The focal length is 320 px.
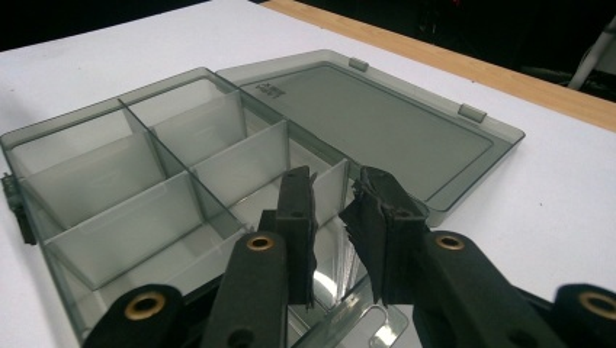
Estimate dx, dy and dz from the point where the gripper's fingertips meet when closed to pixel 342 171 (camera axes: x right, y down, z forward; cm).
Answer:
(0.9, -0.8, 5.0)

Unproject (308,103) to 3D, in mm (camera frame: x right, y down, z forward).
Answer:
(1, -60, 270)

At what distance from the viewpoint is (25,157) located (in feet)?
0.589

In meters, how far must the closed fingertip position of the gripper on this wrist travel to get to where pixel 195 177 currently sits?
0.074

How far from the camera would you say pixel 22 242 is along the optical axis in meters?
0.175

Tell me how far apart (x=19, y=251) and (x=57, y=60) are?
0.261 metres

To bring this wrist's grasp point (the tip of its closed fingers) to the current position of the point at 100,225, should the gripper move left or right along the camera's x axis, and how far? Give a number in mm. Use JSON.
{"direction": "left", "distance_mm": 99}

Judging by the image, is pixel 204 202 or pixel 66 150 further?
pixel 66 150

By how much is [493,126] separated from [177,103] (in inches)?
9.37

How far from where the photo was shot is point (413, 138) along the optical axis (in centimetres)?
23.7

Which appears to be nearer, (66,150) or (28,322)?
(28,322)

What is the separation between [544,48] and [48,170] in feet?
6.362

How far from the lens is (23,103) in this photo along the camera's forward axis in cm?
27.8

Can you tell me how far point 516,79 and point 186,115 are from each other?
34.7 centimetres

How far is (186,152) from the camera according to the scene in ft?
0.682

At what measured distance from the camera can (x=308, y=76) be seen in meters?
0.304

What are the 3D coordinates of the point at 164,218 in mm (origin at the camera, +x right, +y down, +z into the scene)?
(-72, 23, 159)

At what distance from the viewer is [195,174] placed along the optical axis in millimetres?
157

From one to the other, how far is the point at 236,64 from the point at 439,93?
0.205 meters

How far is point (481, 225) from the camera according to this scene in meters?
0.181

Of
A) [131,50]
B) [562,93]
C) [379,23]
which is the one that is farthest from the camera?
[379,23]

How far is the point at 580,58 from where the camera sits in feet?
4.689

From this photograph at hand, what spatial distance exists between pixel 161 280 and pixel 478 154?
21.6 centimetres

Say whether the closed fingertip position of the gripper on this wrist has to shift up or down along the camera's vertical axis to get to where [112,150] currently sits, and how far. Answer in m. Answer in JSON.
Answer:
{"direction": "up", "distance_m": 0.020}

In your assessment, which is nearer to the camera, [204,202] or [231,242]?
[231,242]

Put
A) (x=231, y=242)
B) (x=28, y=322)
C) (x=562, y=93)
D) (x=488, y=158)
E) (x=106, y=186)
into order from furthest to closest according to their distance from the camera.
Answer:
(x=562, y=93) > (x=488, y=158) > (x=106, y=186) > (x=28, y=322) > (x=231, y=242)

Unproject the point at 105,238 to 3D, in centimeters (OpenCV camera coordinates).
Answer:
(-9.1, 2.9, 14.1)
